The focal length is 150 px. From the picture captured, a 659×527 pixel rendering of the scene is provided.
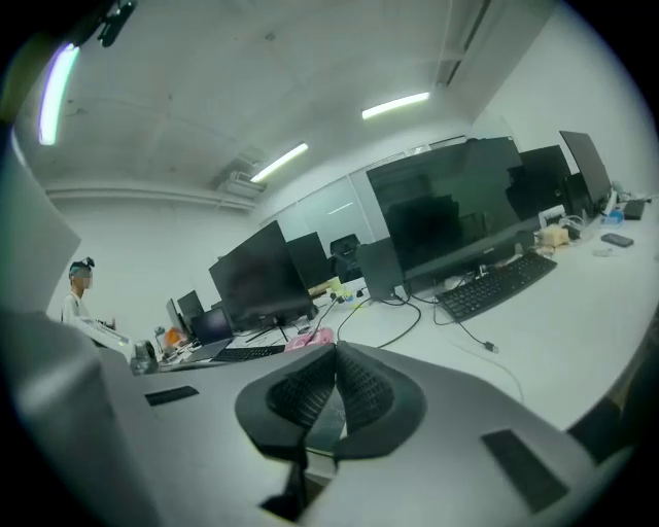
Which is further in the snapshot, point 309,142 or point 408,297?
point 309,142

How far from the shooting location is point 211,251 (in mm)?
2766

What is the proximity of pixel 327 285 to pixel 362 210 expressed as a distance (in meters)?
2.383

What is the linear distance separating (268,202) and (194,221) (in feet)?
6.042

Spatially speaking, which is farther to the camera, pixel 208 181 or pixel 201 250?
pixel 208 181

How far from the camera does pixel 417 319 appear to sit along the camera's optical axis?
1.354 ft

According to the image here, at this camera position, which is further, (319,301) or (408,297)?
(319,301)

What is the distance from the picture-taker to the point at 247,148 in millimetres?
2582

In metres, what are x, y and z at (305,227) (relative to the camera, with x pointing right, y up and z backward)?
(-0.629, 0.858, -3.550)

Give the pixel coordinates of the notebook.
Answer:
[325, 424]

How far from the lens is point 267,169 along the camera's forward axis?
2638 millimetres

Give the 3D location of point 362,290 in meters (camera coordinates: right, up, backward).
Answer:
(0.163, -0.139, -0.816)

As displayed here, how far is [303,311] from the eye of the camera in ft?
2.670

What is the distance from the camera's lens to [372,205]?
3.064m

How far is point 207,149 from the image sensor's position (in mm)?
2061

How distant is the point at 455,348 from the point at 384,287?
0.382 m

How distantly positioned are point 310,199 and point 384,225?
176.5 cm

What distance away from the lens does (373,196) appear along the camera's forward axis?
119.28 inches
